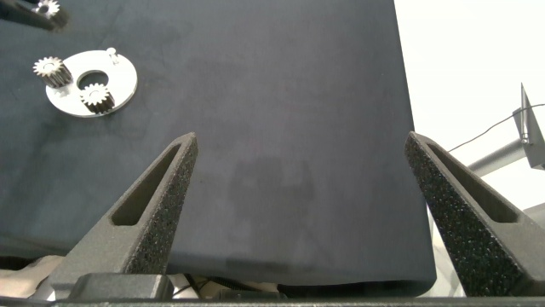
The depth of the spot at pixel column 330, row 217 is 16.7in.
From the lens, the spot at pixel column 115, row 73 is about 18.7in away.
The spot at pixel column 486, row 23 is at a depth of 30.9in.
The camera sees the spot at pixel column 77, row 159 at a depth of 16.2in.
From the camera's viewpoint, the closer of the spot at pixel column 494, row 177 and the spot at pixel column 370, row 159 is the spot at pixel column 370, row 159.
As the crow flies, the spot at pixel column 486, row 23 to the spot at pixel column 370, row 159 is 26.0in.
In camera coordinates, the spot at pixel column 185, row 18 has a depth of 22.1in.
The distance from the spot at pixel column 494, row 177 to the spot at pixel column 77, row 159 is 41.2in.
